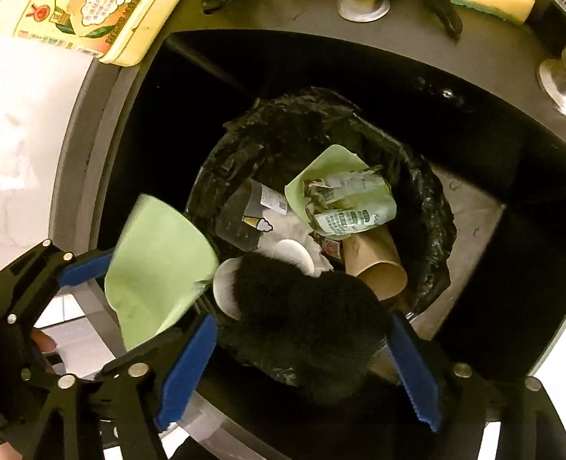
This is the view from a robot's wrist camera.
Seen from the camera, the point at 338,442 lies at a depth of 0.195 meters.
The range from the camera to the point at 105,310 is 0.271 meters.
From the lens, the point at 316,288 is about 0.099 meters away.
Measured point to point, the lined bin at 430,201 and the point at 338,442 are 0.229 meters apart.
